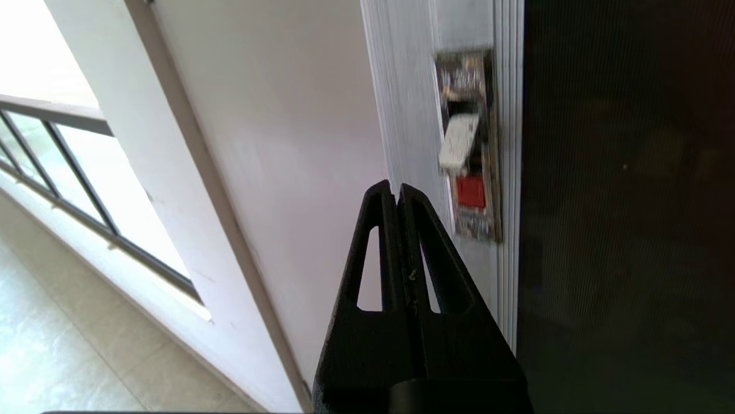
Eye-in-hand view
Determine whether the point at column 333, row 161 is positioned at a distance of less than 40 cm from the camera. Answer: No.
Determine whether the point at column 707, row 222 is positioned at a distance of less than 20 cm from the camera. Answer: No.
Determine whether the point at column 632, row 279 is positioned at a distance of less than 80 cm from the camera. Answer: Yes.
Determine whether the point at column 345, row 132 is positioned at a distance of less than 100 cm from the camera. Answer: Yes.
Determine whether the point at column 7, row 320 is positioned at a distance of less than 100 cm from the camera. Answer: No.
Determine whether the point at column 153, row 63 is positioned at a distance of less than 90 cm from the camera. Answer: Yes.
